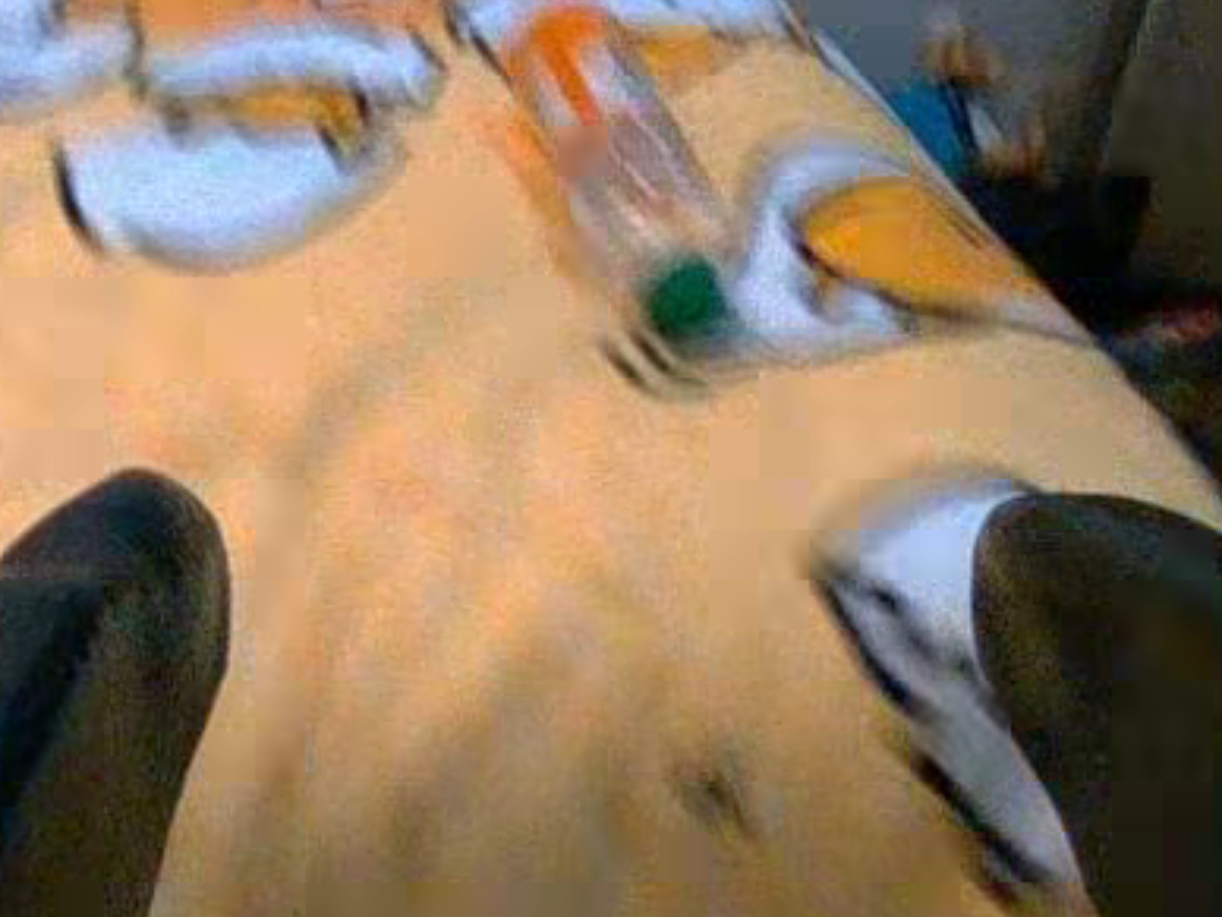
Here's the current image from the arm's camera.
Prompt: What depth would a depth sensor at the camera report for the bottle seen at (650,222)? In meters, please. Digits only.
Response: 0.472

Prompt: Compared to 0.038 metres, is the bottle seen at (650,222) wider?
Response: yes

